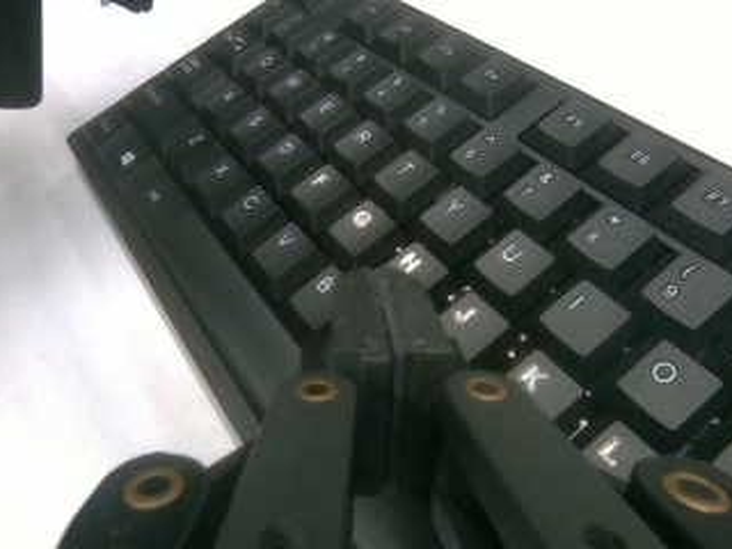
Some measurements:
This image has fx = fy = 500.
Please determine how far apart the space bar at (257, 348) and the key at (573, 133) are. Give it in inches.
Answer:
4 inches
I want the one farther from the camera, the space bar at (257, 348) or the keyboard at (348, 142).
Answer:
the keyboard
